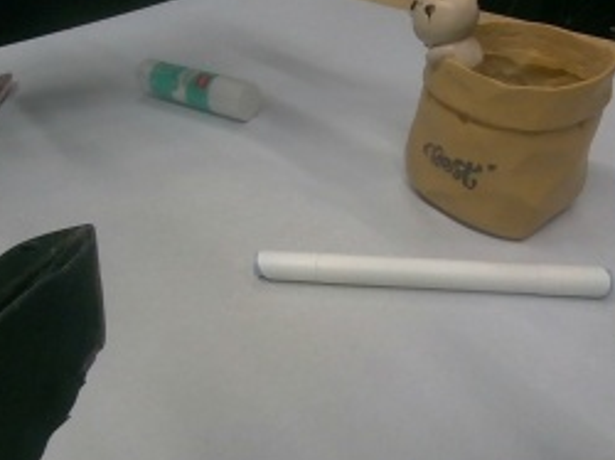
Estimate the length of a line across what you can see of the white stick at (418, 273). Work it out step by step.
Physical size ≈ 14.2 cm
Opposite edges: (256, 266), (610, 282)
Size in pixels = √((610 − 256)² + (282 − 266)²) = 354 px
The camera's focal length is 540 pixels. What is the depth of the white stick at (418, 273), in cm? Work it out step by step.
Distance from the camera = focal length × physical size / size in pixels = 540 × 14.2 / 354 = 21.7 cm
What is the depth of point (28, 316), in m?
0.068
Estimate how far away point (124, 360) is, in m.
0.206
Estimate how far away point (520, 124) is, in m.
0.209
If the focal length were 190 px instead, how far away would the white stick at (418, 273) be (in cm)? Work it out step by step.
Distance from the camera = focal length × physical size / size in pixels = 190 × 14.2 / 354 = 7.6 cm
